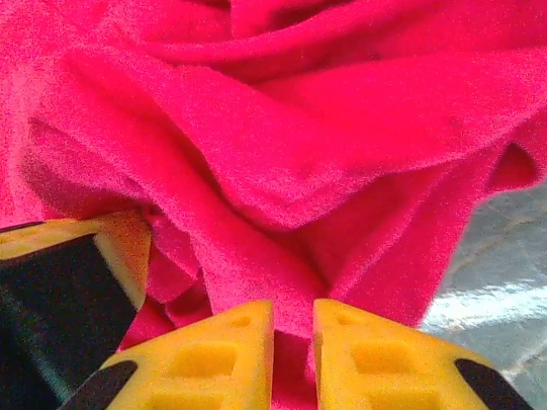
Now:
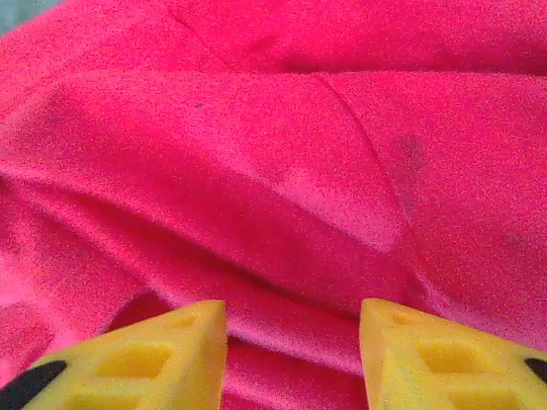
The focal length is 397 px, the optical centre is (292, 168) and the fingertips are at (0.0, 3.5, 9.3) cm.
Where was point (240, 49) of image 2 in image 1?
[83, 15]
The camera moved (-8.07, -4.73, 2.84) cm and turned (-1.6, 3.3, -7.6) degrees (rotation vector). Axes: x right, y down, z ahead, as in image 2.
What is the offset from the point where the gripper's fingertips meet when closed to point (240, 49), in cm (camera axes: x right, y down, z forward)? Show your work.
Same point in image 1: (83, 15)
Lens distortion: small
Without the rotation = (83, 15) rotated by (1.6, -3.3, 7.6) degrees = (74, -32)
Disparity in x = 74 − 240 = -166 px
Pixels from centre = 74 − 292 = -218 px
Depth = (focal length × move right − pixels from centre × move ahead) / disparity = (397 × (-8.07) − (-218) × 2.84) / (-166) = (-3203.79 − (-619.12)) / (-166) = -2584.67 / (-166) = 15.6 cm
Right of the camera = (x − centre x) × depth / focal length = (240 − 292) × 15.6 / 397 = -2.0 cm
Down from the camera = (y − centre y) × depth / focal length = (49 − 168) × 15.6 / 397 = -4.7 cm
From the fingertips = (right, down, depth) − fingertips = (-2.0, -4.7, 15.6) − (0.0, 3.5, 9.3) = (-2.0, -8.2, 6.3) cm
Would the fingertips close on that exact spot? no
